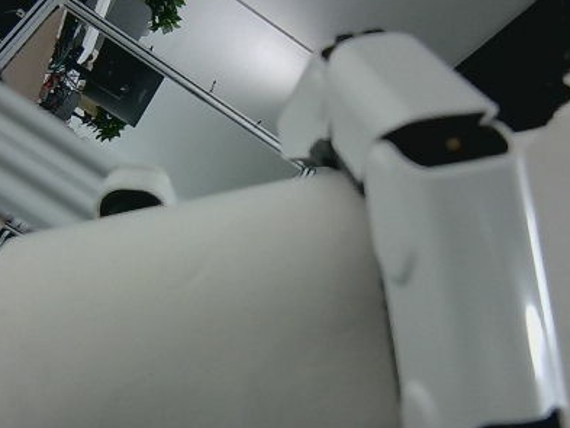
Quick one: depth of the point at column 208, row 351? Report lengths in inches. The point at column 208, row 351 is at a depth of 3.7 in.
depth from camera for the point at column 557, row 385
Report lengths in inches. The estimated depth of the point at column 557, row 385 from the camera is 3.0 in.
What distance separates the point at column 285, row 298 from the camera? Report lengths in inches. Along the camera's viewing axis, the point at column 285, row 298 is 3.7 in out.
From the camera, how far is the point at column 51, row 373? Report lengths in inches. The point at column 51, row 373 has a depth from the camera of 3.8 in.
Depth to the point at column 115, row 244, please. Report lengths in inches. The depth of the point at column 115, row 244 is 4.2 in.
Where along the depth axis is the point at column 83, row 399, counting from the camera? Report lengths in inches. The image puts the point at column 83, row 399 at a depth of 3.8 in.
